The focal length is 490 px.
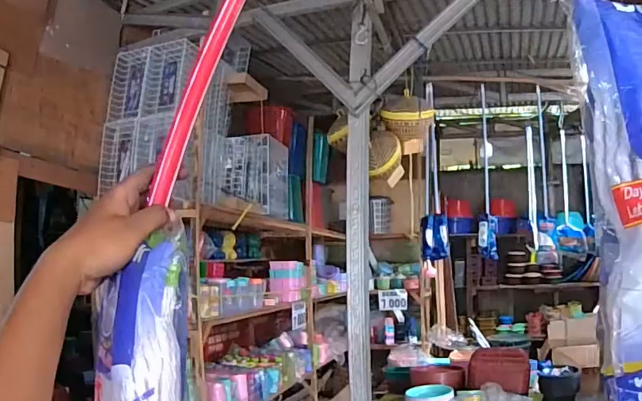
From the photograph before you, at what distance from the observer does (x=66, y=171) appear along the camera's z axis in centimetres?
240.0

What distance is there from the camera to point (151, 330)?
14.51 inches

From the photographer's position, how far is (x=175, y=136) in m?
0.445

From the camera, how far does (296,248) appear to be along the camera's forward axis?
4.197 metres

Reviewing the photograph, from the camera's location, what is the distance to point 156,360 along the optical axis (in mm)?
367

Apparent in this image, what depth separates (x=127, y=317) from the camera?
0.368 metres

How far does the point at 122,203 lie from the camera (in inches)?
16.33

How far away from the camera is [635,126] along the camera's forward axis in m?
0.243

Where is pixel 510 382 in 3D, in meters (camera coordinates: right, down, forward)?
(1.127, 1.128, 2.704)

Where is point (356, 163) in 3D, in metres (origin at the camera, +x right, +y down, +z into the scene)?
(0.144, -0.153, 2.030)

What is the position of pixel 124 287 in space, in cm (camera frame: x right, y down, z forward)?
(-16.7, 6.9, 38.4)

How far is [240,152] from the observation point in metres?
2.882
